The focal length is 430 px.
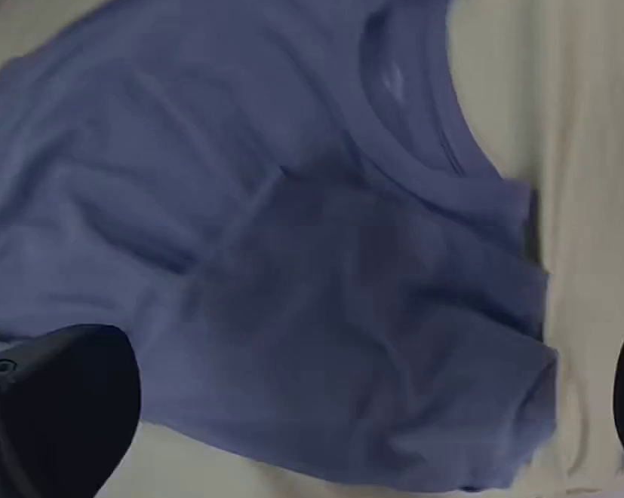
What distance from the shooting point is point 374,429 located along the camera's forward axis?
0.588ft

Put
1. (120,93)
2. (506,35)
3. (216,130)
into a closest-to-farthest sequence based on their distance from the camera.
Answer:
1. (506,35)
2. (216,130)
3. (120,93)

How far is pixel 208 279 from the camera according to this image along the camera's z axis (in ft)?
0.772

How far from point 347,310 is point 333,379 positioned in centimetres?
3.3

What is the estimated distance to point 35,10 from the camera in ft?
2.044

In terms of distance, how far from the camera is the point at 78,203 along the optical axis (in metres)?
0.309

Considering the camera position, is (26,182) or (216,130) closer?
(216,130)

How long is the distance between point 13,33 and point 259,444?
839 millimetres

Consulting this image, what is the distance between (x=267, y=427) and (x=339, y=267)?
86 mm

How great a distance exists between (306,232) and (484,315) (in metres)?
0.097

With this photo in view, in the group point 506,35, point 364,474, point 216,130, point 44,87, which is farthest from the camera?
point 44,87

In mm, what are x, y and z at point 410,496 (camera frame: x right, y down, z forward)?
(38, 114, 174)

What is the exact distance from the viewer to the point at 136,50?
0.360 m

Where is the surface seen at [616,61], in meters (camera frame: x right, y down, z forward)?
(0.170, -0.096, 0.180)

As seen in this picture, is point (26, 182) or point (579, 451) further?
point (26, 182)

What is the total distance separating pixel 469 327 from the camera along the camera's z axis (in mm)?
177

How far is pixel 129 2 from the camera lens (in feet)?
1.360

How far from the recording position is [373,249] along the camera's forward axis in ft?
0.675

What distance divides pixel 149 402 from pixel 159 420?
0.038 feet

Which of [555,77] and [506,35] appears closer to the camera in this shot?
[555,77]

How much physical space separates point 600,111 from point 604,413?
0.486 ft

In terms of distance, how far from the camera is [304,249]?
0.720 feet

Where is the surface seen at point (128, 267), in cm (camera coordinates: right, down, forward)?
(-11.6, 1.7, 26.2)
